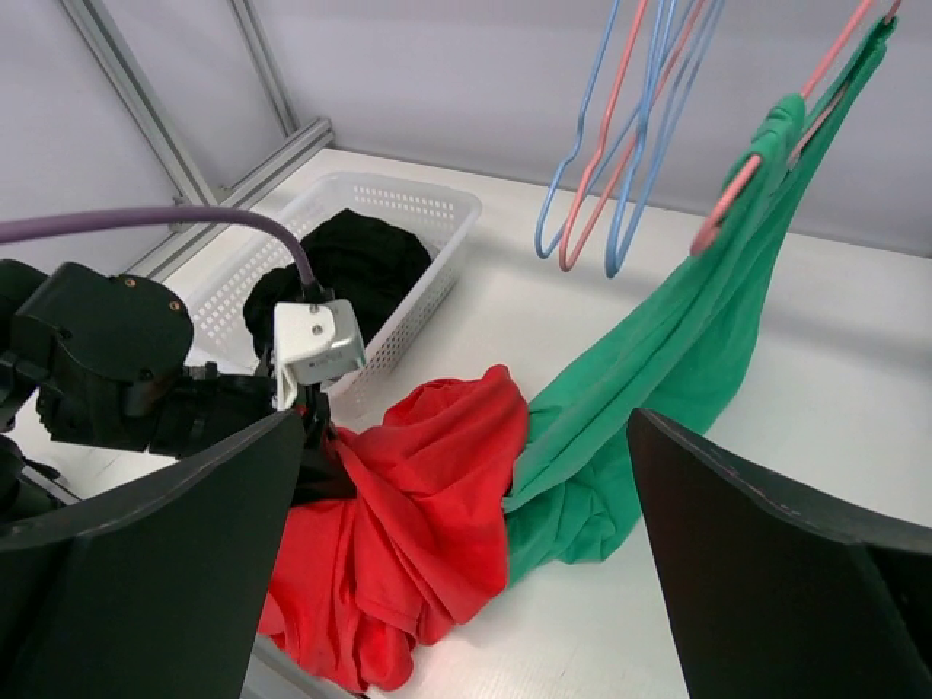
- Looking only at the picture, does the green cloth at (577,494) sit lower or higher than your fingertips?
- In the picture, the green cloth at (577,494) appears lower than the fingertips.
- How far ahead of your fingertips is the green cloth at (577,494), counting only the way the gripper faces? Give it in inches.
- About 5.7 in.
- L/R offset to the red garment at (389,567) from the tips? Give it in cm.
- 5.7 cm left, approximately.
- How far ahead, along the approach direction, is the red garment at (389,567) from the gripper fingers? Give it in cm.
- The red garment at (389,567): 6.5 cm.
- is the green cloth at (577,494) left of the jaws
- no
